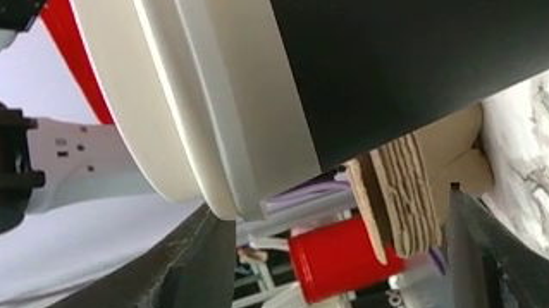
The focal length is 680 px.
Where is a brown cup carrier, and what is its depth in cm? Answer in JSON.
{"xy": [403, 179], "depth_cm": 33.1}
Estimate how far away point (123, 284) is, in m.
0.09
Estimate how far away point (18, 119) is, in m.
0.51
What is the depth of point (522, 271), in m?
0.10
